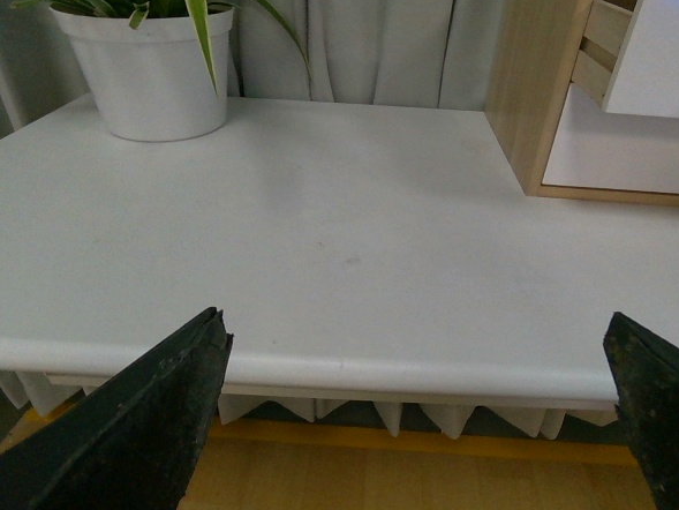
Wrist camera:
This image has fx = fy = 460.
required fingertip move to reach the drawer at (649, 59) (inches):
right by 7.1, then up by 0.8, then forward by 9.7
